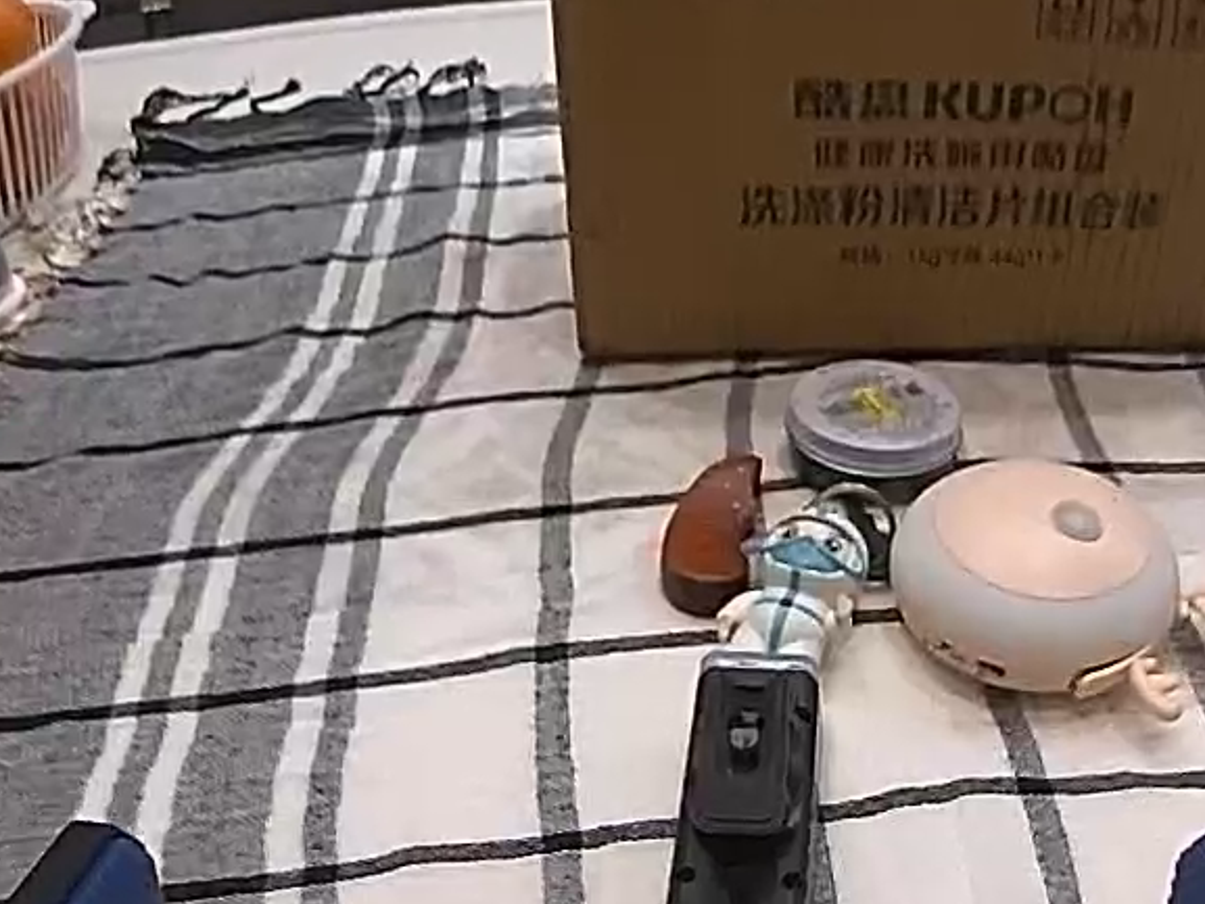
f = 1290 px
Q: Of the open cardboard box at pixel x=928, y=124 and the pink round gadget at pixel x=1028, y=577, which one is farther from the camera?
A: The open cardboard box.
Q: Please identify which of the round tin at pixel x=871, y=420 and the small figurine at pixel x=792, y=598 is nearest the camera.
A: The small figurine.
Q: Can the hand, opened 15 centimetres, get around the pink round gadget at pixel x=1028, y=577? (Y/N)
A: Y.
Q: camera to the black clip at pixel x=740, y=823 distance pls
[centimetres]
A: 22.2 centimetres.
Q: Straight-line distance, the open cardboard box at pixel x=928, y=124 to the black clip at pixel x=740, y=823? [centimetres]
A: 22.2 centimetres.
